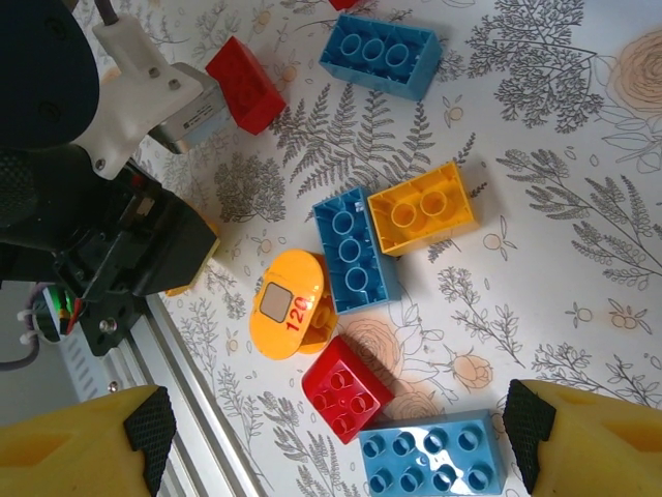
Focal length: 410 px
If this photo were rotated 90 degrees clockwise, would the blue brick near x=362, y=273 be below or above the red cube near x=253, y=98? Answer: below
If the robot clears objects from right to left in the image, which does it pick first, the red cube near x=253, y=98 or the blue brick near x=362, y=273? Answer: the blue brick
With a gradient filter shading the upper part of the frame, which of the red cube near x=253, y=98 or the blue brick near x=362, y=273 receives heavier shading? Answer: the red cube
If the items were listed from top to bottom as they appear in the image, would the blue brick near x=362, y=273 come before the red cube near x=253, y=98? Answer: no
